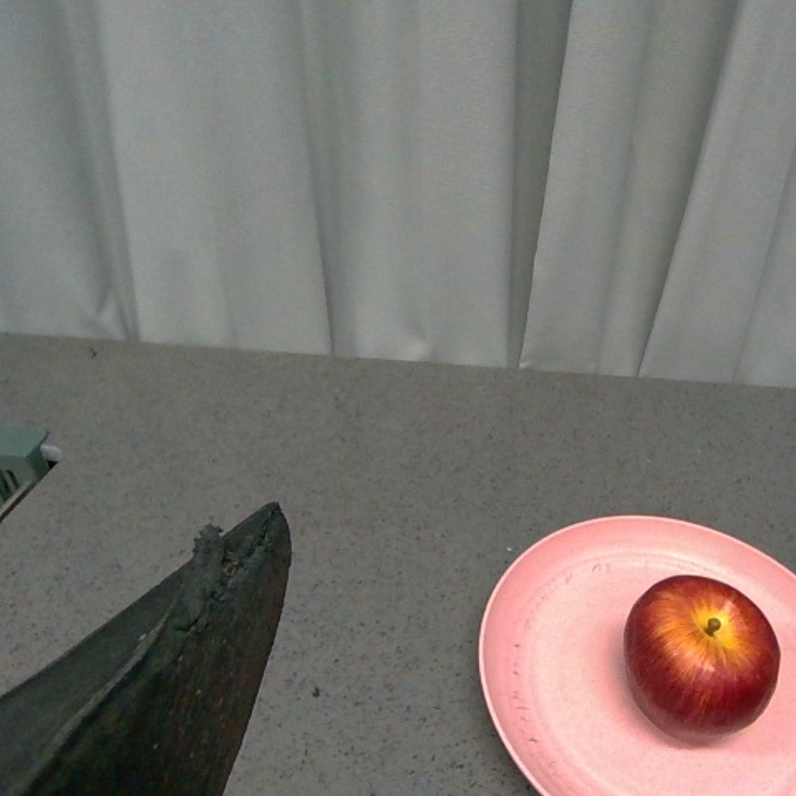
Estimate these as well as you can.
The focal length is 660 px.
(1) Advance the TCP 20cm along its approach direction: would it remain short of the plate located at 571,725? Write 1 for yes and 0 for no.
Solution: 0
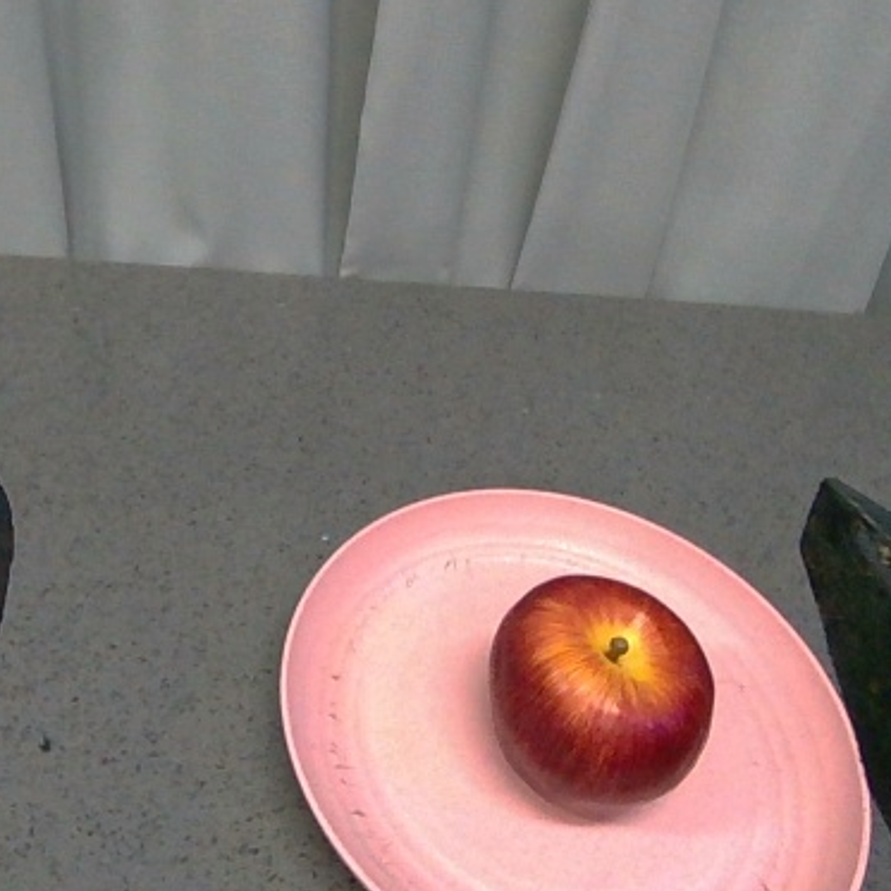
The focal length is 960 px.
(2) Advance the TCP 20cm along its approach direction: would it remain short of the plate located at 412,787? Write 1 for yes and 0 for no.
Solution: 0
